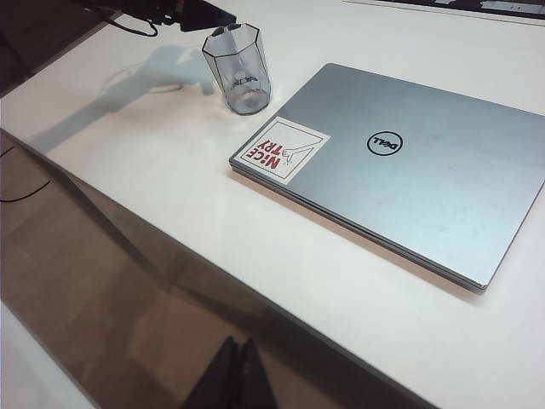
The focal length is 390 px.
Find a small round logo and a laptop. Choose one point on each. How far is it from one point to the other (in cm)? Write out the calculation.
Small round logo: pixel (385, 144), depth ≈ 45.5 cm
Laptop: pixel (432, 172), depth ≈ 41.6 cm
Gap in the image plane ≈ 5.3 cm
Depth gap = 45.5 - 41.6 = 3.9 cm
Distance = √(gap in the image plane² + depth gap²) = √(5.3² + 3.9²) = 6.6 cm
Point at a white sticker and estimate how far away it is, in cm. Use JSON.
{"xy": [284, 146], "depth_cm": 49.2}
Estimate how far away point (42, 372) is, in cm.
41.0
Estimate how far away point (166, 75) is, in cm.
70.7
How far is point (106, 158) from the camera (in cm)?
59.0
